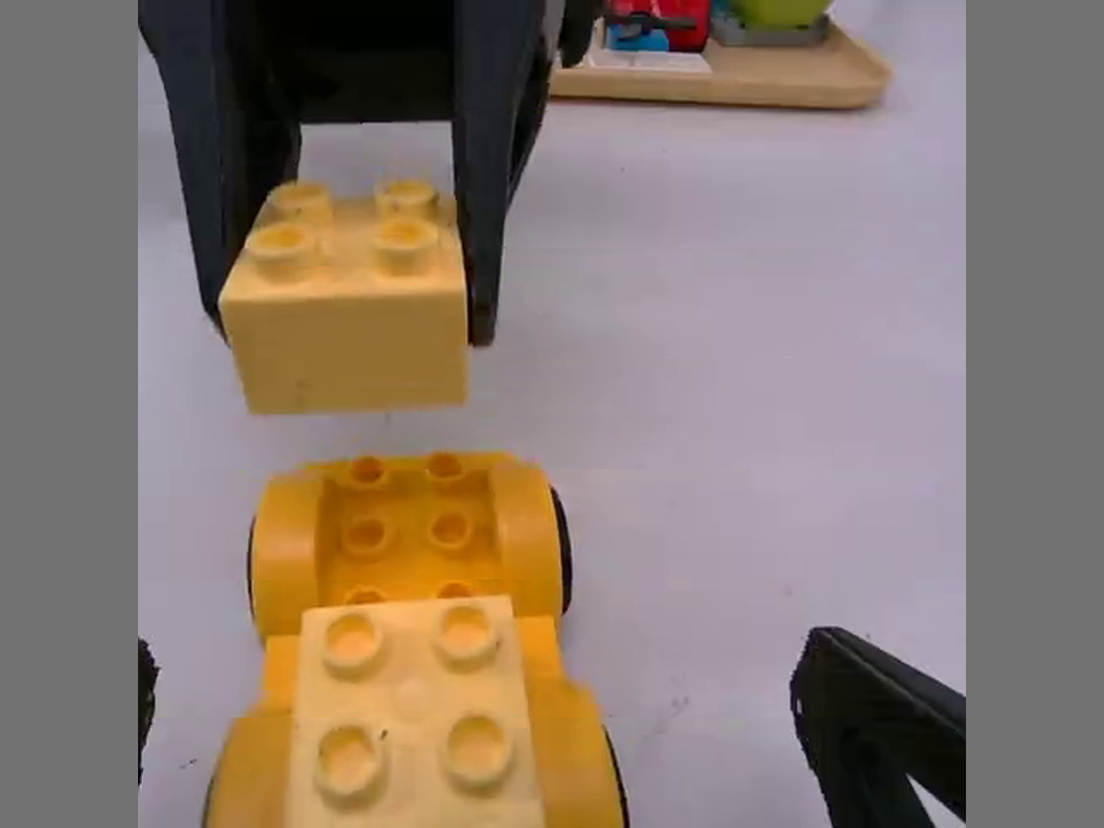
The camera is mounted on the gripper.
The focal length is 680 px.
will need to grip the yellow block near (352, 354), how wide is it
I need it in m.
0.031
